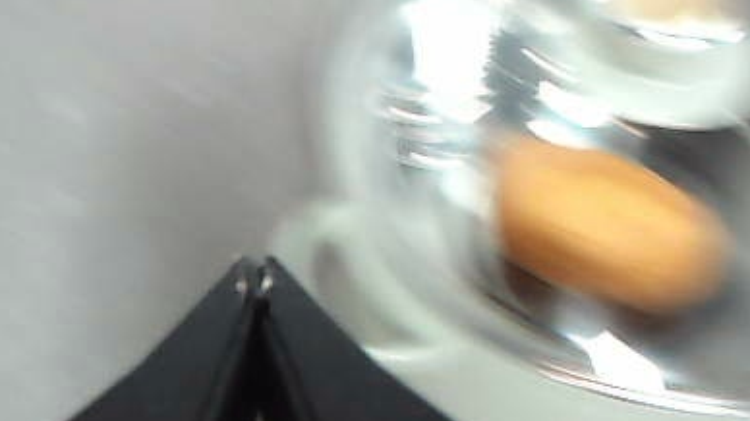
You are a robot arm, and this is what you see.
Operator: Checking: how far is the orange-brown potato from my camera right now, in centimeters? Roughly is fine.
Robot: 35 cm
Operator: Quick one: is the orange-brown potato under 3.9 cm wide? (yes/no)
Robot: no
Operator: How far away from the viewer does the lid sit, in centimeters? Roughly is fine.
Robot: 40 cm
